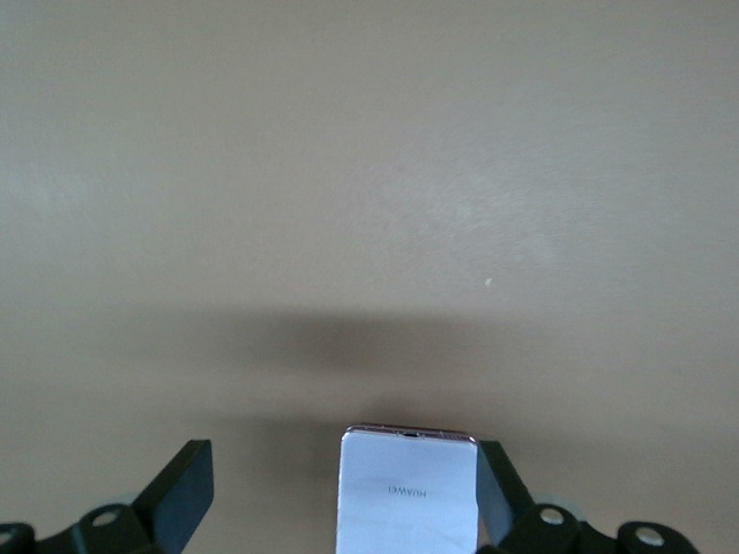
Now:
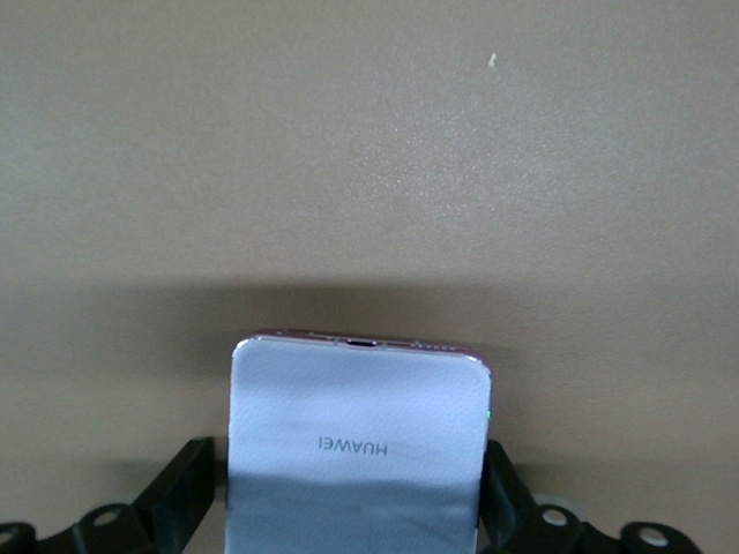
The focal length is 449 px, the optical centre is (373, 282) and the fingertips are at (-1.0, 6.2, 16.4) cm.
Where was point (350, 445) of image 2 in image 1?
[406, 491]
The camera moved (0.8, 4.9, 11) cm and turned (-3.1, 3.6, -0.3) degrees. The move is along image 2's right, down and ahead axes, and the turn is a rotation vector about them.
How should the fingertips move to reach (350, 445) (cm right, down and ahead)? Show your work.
Match in image 1: (406, 491)
Lens distortion: small
Corrected for the turn = (406, 491) rotated by (3.1, -3.6, 0.3) degrees = (376, 462)
Shift in x = 376 - 350 = 26 px
Pixels from centre = 376 - 373 = 3 px
Depth = (focal length * move right - pixels from centre * move ahead) / shift = (449 * 0.8 - 3 * 11) / 26 = (359.2 - 33) / 26 = 326.2 / 26 = 12.5 cm
Right of the camera = (x - centre x) * depth / focal length = (350 - 373) * 12.5 / 449 = -0.6 cm
Down from the camera = (y - centre y) * depth / focal length = (445 - 282) * 12.5 / 449 = 4.5 cm
Offset = (right, down, depth) - fingertips = (-0.6, 4.5, 12.5) - (-1.0, 6.2, 16.4) = (0.4, -1.7, -3.9) cm
Between the fingers? no
